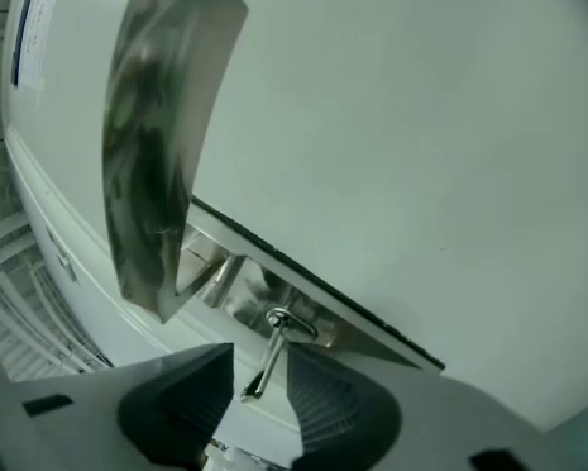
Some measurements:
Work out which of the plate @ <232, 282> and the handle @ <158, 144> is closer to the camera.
The handle

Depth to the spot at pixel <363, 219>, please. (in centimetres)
9.3 cm

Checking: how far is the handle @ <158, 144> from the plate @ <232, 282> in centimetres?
9.9 cm

